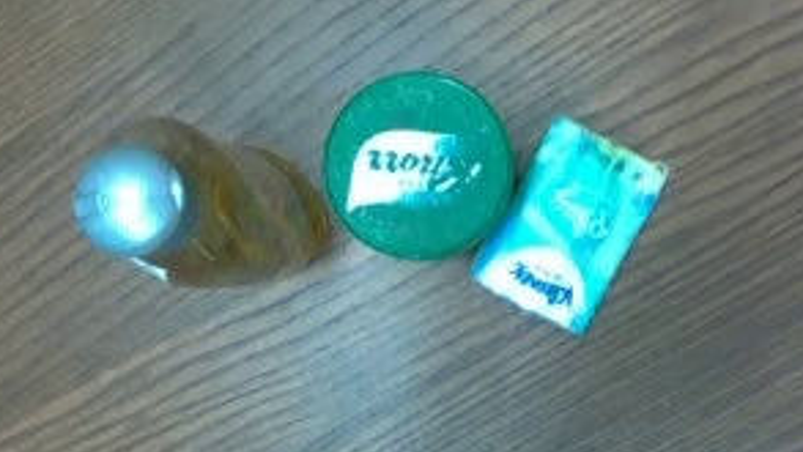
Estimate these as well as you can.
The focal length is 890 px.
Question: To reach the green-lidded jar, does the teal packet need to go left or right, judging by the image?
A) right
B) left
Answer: B

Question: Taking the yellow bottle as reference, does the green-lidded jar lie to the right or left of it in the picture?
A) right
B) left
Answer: A

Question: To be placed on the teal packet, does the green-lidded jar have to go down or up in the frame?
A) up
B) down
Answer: B

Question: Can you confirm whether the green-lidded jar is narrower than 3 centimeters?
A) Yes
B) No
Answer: B

